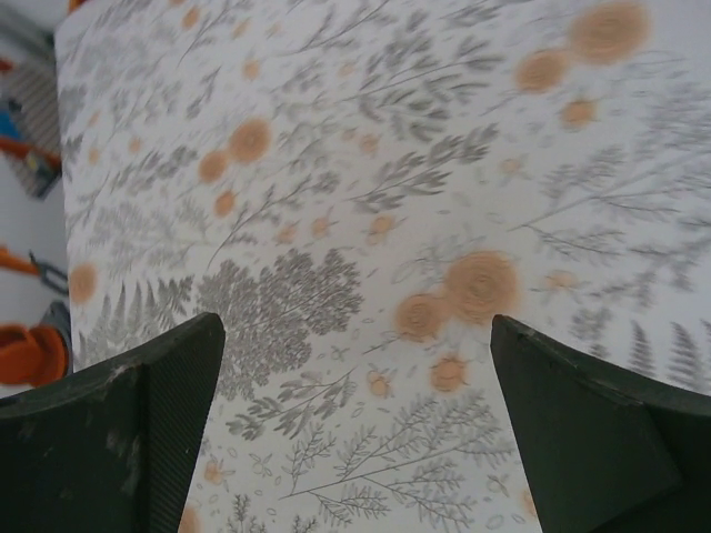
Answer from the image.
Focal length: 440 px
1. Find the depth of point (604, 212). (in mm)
245 mm.
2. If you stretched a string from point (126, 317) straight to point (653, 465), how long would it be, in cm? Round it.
40 cm.
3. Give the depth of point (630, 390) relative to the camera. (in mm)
82 mm.
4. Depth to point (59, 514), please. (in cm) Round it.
7 cm.
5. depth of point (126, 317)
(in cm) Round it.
38 cm.
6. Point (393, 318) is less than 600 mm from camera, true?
Yes.
